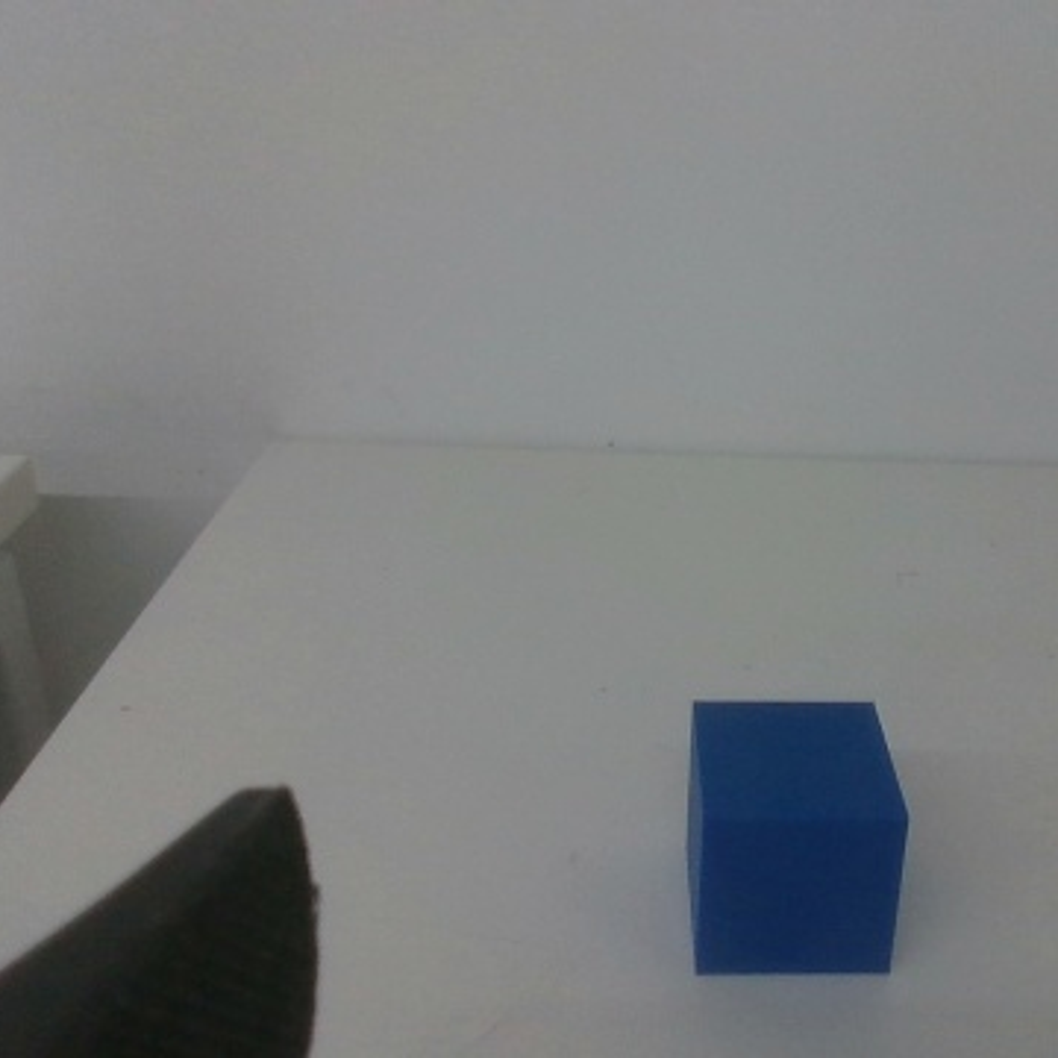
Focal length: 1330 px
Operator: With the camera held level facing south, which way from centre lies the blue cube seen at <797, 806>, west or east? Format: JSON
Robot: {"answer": "west"}
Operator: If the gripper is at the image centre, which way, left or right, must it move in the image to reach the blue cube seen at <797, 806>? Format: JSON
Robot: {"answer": "right"}
